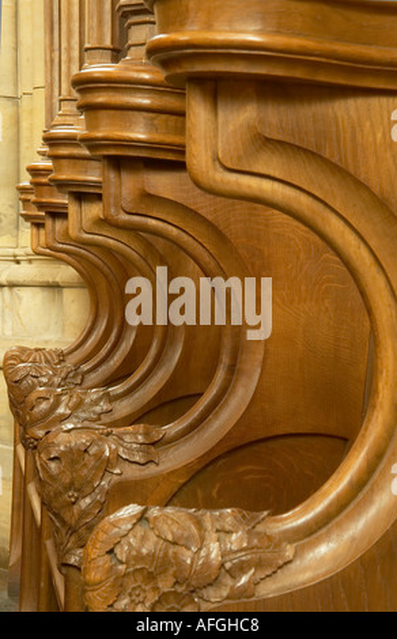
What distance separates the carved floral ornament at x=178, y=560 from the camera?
1.78 m
